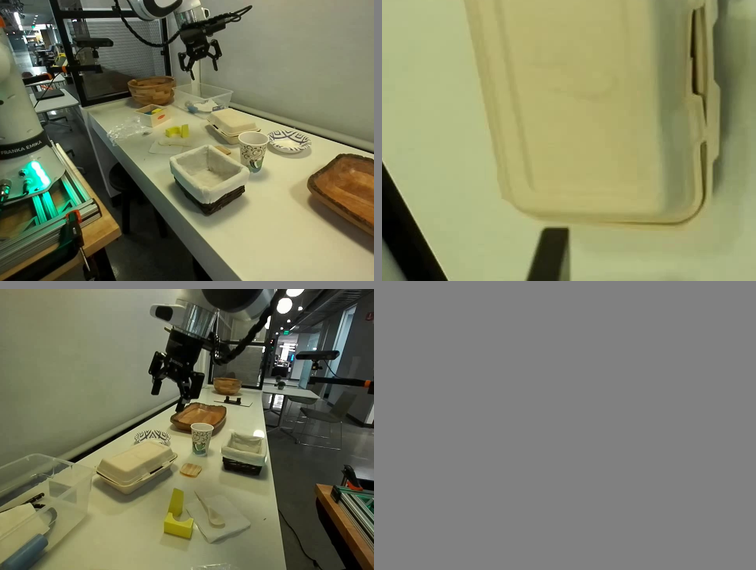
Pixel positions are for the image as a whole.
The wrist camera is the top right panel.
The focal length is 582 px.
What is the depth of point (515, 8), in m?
0.329
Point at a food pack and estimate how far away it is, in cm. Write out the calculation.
Pixel: (579, 59)
Edges: (476, 62), (715, 62)
Size in pixels = 715 − 476 = 239 px
True size ≈ 14.5 cm
Distance from the camera = focal length × true size / size in pixels = 582 × 14.5 / 239 = 35.3 cm
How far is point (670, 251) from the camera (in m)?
0.467
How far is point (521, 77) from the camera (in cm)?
34.7
